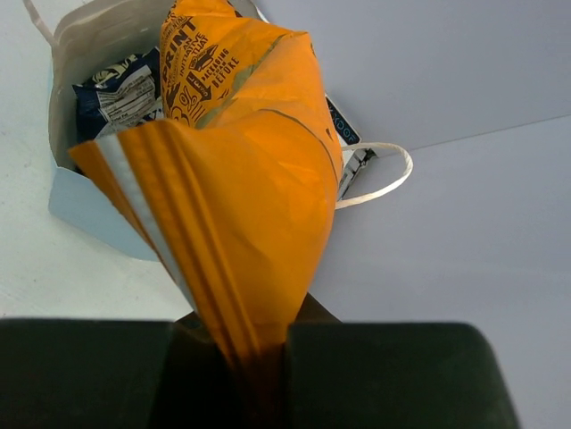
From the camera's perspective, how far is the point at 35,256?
40.0cm

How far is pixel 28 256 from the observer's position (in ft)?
1.30

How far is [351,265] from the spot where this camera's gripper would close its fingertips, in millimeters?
411

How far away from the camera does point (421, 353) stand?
3.2cm

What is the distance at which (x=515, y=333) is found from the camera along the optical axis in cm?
32.4

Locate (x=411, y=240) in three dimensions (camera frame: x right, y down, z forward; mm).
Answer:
(177, 29, 489)

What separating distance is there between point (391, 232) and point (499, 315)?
8.13 inches

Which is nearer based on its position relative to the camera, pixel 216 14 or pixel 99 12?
pixel 216 14

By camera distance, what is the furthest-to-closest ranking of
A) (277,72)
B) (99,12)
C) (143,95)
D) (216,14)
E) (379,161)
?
(379,161), (143,95), (99,12), (216,14), (277,72)

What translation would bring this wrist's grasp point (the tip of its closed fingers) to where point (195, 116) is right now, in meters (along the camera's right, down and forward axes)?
(-0.037, -0.066, 0.019)

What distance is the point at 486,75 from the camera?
1.564 feet

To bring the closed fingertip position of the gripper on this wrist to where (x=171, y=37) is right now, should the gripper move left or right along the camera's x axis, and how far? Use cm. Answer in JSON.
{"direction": "left", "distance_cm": 5.8}

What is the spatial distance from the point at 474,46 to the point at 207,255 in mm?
529

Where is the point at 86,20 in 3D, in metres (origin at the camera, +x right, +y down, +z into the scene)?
(-0.128, -0.128, 0.222)

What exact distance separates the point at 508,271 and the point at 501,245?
0.118ft

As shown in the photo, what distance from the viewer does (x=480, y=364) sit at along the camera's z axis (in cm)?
3.3

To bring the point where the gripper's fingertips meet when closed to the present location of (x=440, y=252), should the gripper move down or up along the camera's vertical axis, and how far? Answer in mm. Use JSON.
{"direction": "down", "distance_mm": 25}

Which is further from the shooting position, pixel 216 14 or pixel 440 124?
pixel 440 124

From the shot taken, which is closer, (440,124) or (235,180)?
(235,180)

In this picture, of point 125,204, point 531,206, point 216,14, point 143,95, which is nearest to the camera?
point 125,204

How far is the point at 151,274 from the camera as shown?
18.43 inches

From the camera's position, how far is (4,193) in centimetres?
38.7

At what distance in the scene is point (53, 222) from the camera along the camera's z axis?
0.41 metres

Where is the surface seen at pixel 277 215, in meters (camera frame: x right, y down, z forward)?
(-0.002, -0.001, 0.074)

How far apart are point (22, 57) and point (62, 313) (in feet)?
0.99

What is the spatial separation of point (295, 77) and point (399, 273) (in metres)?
0.39

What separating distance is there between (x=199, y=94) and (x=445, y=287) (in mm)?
357
